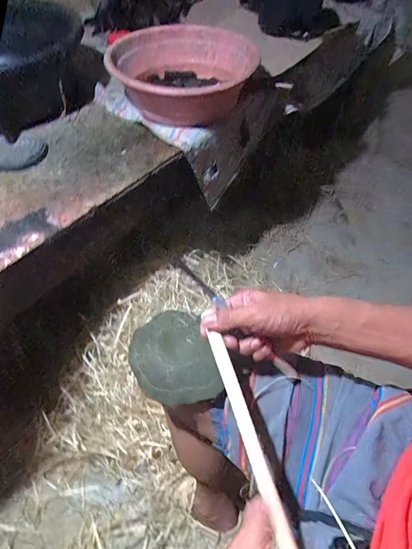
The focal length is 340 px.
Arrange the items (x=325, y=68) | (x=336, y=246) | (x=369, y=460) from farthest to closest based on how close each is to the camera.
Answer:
1. (x=336, y=246)
2. (x=325, y=68)
3. (x=369, y=460)

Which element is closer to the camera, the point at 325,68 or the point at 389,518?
the point at 389,518

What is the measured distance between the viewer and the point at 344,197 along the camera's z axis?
1.54m

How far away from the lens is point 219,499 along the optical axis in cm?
64.1

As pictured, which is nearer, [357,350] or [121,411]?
[357,350]

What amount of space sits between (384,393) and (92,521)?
0.68 m

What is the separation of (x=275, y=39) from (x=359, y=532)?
1.12 metres

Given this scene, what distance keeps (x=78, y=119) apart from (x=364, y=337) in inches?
26.88

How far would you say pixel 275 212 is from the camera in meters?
1.42

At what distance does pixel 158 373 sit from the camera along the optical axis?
0.45m

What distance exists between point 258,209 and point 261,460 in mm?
1178

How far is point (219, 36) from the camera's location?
0.74m

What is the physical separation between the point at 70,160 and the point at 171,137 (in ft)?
0.67

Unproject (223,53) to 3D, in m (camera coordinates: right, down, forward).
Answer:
(0.040, -0.510, 0.779)

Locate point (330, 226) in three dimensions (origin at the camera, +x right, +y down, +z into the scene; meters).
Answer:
(0.539, -0.206, 1.454)

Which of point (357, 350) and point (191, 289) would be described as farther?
point (191, 289)

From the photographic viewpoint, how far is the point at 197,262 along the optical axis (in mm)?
892

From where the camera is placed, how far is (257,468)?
0.34 meters

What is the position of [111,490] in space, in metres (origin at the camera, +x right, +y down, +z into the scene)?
(-0.222, 0.504, 0.787)

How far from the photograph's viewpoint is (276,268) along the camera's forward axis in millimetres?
1204

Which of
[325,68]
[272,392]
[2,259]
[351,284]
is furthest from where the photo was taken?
[351,284]

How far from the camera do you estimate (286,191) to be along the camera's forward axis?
1.45 m

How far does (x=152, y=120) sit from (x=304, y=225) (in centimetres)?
89.6
